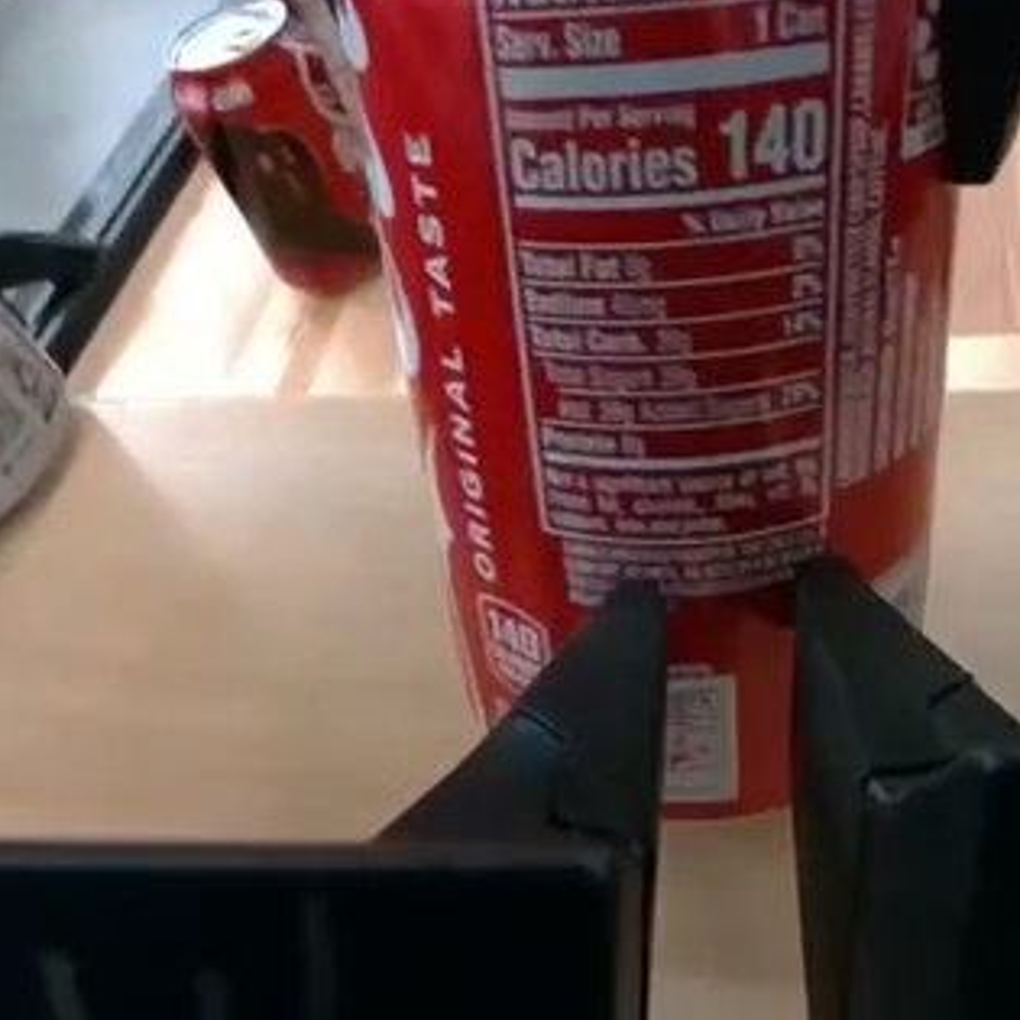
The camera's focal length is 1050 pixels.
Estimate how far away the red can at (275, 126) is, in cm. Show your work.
Actual span: about 13.0 cm
Edges: (207, 14), (367, 277)
Span in pixels = sqrt((367 - 207)^2 + (277 - 14)^2) = 308 px
Depth = focal length * actual span / span in pixels = 1050 * 13.0 / 308 = 44.3 cm
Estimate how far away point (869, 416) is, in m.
0.105
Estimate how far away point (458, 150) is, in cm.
9.2
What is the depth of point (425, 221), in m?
0.098
